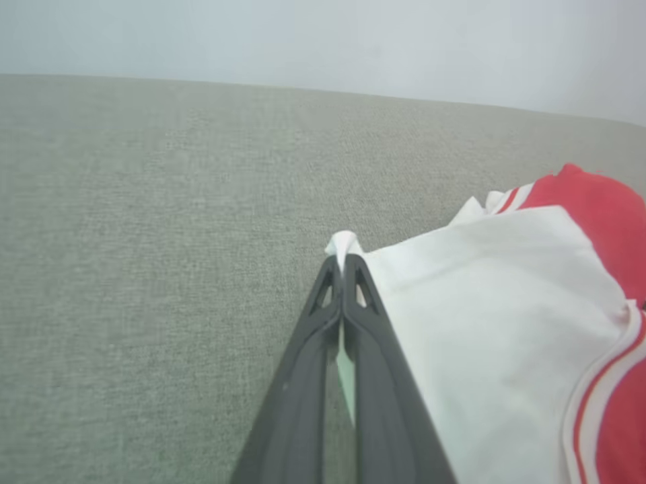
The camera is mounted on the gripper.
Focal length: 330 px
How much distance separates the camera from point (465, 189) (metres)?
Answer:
Approximately 0.244 m.
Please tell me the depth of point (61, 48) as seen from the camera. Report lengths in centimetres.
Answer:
Close to 41.9 cm.
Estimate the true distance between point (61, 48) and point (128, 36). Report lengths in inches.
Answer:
I'd say 3.4 in.
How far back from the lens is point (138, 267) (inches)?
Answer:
6.4 in.
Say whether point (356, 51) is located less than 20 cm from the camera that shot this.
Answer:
Nope.
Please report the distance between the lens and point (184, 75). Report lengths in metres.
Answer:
I'd say 0.468 m.
